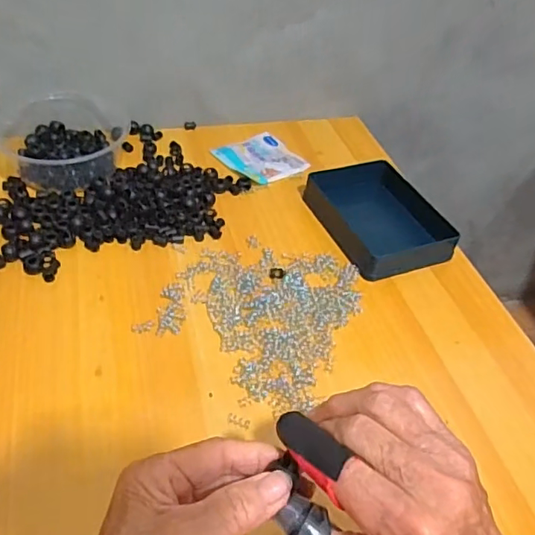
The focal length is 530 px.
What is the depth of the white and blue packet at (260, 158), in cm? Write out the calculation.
Opposite edges: (210, 151), (310, 166)
True span ≈ 12.5 cm
Apparent span = √((310 - 210)² + (166 - 151)²) = 101 px
Depth = focal length · true span / apparent span = 530 · 12.5 / 101 = 65.6 cm
